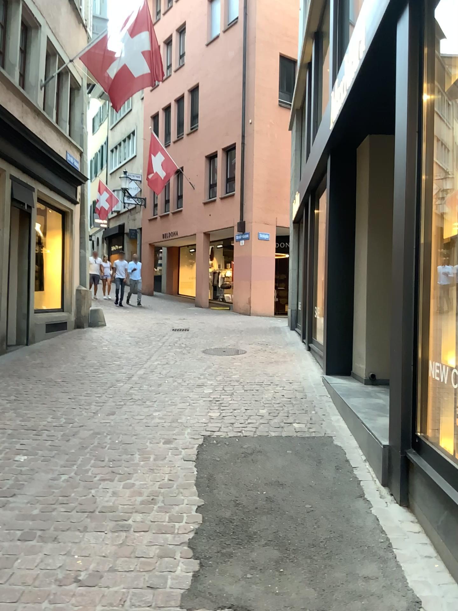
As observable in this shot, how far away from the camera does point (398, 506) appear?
2.71m

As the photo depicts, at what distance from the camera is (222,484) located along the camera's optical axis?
304 centimetres

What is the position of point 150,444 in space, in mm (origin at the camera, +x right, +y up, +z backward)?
(-569, -1062, -3717)

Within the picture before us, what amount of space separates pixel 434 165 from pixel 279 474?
205 centimetres

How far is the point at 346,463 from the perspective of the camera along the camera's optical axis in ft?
11.0

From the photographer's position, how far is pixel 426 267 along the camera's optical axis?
277 centimetres

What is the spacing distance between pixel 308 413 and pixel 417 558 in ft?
7.55

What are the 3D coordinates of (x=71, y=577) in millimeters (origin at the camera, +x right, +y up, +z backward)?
(-653, -1163, -2119)

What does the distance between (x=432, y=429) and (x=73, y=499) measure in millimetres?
1993

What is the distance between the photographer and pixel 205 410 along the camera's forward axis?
4602mm

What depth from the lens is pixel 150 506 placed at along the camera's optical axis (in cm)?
274

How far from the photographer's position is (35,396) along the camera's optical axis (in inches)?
195

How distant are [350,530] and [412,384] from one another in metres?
0.83

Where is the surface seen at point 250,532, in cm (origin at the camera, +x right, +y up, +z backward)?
(11, -113, -247)

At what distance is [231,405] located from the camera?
15.6ft

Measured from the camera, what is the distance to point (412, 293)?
9.20 ft

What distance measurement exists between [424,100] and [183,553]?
8.65 feet
